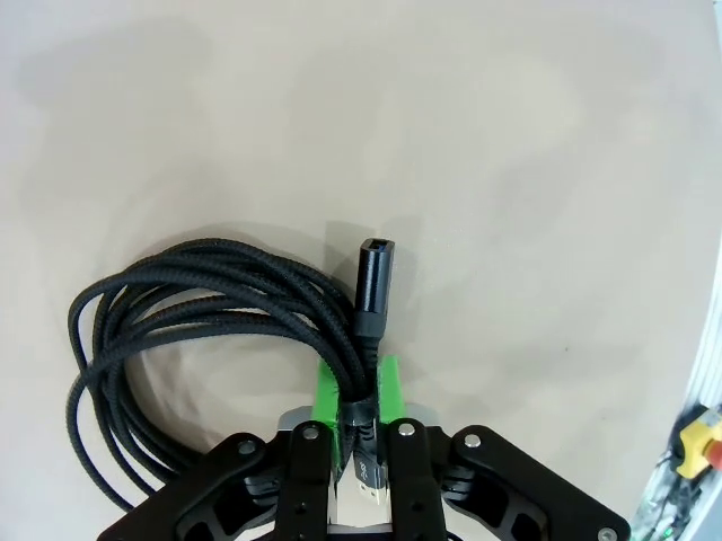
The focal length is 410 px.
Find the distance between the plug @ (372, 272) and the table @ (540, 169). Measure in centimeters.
8.1 centimeters
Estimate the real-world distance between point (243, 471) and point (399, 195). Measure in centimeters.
10.4 centimeters
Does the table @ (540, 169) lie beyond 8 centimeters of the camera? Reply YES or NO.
YES
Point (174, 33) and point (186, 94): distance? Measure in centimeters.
2.4 centimeters
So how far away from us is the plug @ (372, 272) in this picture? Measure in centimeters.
13.1 centimeters
